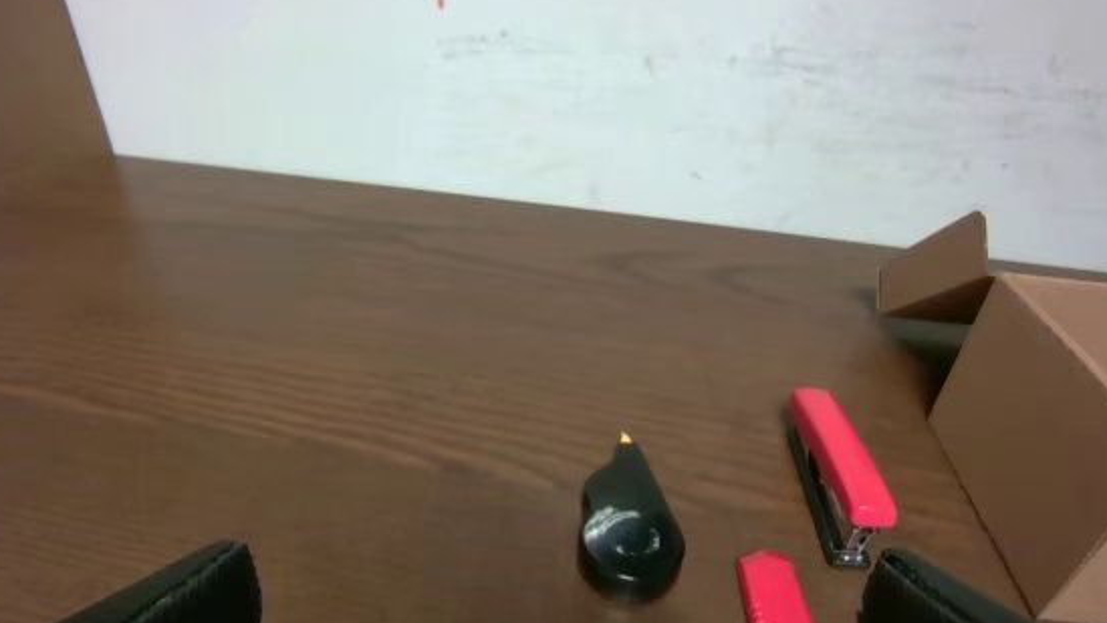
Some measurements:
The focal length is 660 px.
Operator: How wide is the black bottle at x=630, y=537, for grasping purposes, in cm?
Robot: The black bottle at x=630, y=537: about 4.2 centimetres.
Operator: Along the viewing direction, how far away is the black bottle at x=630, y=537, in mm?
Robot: I'd say 278 millimetres.
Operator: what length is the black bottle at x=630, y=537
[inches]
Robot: That's around 2.4 inches.
